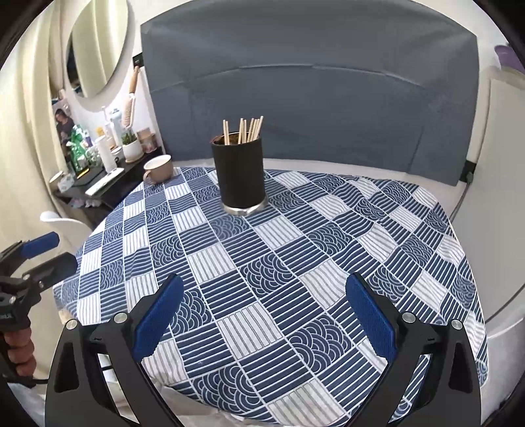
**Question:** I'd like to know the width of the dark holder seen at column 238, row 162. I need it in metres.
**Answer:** ~0.101 m

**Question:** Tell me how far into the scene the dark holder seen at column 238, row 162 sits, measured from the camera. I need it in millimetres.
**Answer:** ~383 mm

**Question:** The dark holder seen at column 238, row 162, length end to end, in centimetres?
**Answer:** ~19.2 cm

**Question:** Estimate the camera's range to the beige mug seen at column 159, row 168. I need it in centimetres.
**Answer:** ~57.2 cm

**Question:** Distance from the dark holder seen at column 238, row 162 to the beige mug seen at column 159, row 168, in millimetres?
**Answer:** ~341 mm

